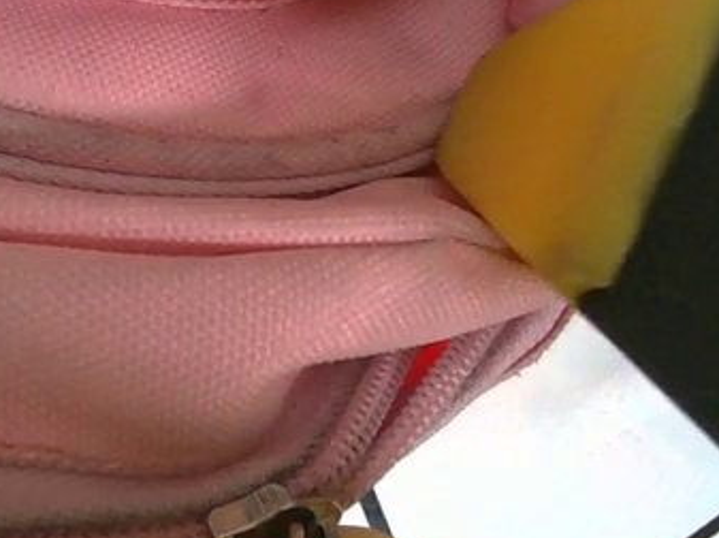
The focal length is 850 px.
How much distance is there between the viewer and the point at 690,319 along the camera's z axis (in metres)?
0.065

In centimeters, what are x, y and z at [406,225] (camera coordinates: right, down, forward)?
(0.5, -0.5, 9.0)

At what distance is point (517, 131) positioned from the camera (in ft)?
0.266

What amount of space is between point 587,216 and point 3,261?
0.168 feet

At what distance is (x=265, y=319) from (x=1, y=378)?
0.025m

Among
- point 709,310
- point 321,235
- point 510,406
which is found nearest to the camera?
point 709,310

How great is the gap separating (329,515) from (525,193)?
3.7 centimetres

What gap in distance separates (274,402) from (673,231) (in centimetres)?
4.1

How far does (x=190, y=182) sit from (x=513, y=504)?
0.124 metres

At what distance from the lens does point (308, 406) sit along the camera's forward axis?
0.296ft

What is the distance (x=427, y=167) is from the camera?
0.104 metres

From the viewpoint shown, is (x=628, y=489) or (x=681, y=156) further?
(x=628, y=489)

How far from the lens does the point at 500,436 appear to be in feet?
0.608

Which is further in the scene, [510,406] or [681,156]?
[510,406]

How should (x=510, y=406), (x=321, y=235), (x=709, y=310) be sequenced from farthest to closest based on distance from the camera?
(x=510, y=406) → (x=321, y=235) → (x=709, y=310)

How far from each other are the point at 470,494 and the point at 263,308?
0.377 ft

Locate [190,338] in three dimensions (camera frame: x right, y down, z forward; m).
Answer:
(-0.016, 0.007, 0.079)

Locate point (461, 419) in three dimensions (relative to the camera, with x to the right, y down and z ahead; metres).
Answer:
(0.021, 0.032, 0.181)

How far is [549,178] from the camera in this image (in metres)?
0.074

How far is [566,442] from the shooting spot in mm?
193

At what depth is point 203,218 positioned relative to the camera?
0.270 ft

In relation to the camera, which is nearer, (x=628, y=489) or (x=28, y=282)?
(x=28, y=282)

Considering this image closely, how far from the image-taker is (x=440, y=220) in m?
0.092
